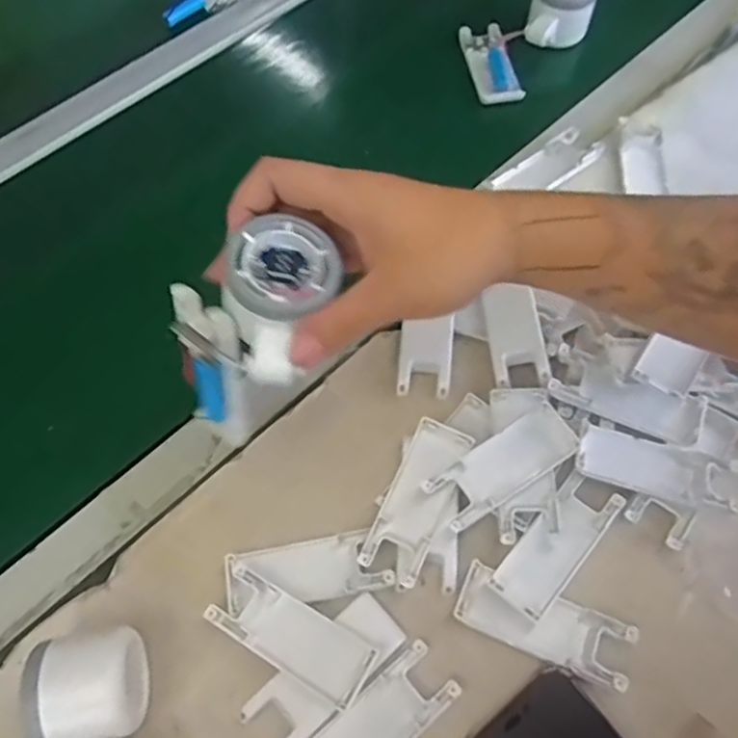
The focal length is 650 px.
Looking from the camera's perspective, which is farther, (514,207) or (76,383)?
(76,383)

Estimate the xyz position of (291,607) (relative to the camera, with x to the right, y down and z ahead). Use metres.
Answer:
(-0.048, 0.147, 0.403)

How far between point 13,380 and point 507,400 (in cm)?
53.2

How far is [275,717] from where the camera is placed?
0.388 metres

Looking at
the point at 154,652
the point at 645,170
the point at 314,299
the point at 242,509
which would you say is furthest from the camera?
the point at 645,170

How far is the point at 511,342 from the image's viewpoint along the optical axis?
0.478m

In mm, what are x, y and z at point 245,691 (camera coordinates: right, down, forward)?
(-76, 198, 401)

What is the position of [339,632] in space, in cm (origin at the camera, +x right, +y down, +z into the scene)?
(-1.8, 15.8, 39.3)

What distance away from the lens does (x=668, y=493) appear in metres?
0.426

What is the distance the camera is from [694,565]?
0.422 m

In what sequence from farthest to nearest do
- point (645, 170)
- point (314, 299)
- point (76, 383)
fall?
point (76, 383)
point (645, 170)
point (314, 299)

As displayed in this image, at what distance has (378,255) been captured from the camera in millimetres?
332

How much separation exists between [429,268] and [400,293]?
2.0 cm

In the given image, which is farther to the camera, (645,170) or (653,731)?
(645,170)

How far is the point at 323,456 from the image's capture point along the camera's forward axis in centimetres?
46.9

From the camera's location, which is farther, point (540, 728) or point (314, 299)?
point (540, 728)

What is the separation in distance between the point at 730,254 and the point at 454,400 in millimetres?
211

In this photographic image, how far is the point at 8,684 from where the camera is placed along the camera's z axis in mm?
390

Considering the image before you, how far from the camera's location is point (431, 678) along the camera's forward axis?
15.40 inches

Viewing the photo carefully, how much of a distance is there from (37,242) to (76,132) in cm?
12.8

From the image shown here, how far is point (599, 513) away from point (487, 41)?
46.8cm

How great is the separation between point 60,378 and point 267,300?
49.9 cm

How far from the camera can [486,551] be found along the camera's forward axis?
0.426 meters
